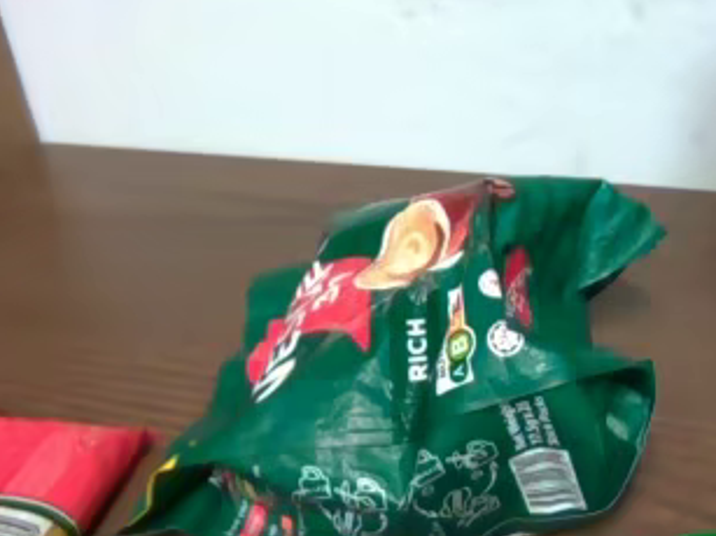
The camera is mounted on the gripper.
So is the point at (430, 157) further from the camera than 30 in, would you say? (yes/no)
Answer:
no
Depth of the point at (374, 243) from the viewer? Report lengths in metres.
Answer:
0.365 m
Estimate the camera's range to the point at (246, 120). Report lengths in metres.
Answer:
0.692 m
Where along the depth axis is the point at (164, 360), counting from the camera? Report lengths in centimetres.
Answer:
44.1 cm
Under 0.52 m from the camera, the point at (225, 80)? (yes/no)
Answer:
no
